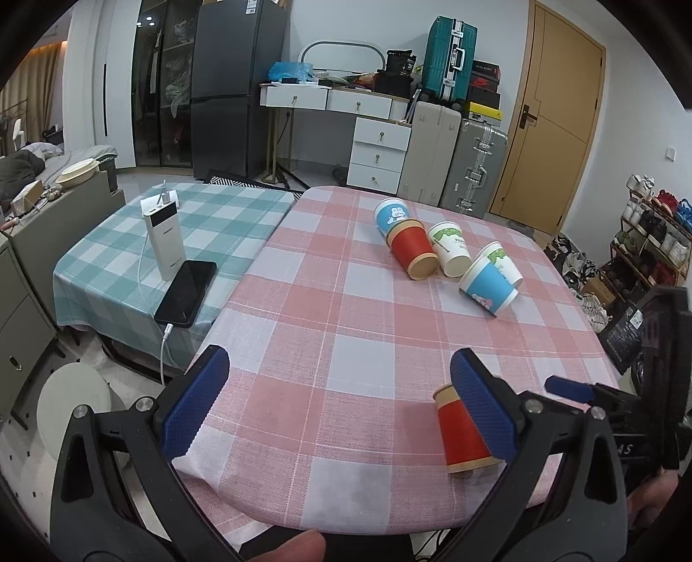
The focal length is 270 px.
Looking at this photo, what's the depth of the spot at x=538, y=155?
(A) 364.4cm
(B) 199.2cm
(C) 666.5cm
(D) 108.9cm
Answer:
B
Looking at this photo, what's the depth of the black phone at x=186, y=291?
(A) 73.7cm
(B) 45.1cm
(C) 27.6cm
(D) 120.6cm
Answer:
B
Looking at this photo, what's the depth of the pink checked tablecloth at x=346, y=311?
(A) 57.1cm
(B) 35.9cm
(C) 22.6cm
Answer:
B
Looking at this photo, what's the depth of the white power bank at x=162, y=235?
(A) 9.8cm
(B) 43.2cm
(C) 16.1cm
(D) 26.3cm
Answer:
B
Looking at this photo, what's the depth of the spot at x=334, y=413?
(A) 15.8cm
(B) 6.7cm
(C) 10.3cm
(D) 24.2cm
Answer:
D
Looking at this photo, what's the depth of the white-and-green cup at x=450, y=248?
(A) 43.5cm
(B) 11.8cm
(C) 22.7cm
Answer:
A
